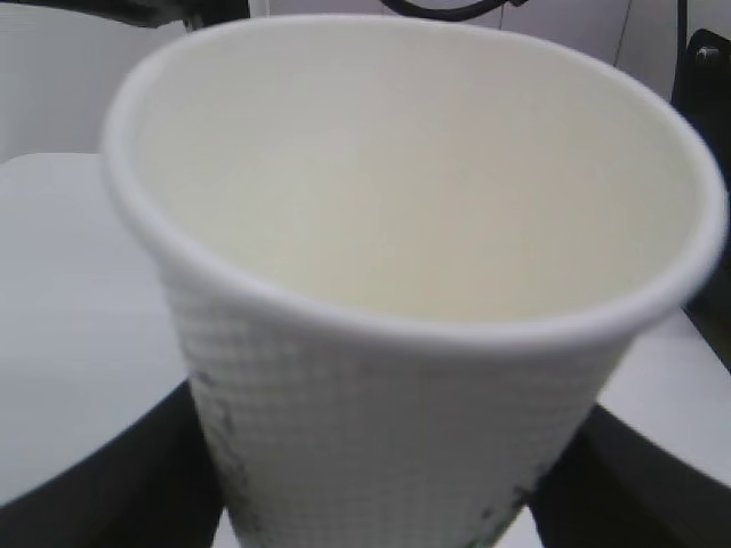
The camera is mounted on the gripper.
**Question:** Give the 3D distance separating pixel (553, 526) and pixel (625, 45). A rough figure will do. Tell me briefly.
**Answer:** A straight line from pixel (553, 526) to pixel (625, 45) would be 149 cm long.

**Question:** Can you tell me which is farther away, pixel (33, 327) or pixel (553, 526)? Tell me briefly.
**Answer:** Comparing pixel (553, 526) and pixel (33, 327), the more distant object is pixel (33, 327).

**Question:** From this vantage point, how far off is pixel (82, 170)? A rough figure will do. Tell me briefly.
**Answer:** The camera sees pixel (82, 170) at a depth of 60 cm.

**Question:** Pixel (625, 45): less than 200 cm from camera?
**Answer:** yes

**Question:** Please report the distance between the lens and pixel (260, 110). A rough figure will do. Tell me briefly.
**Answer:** Pixel (260, 110) sits 10 cm from the camera.

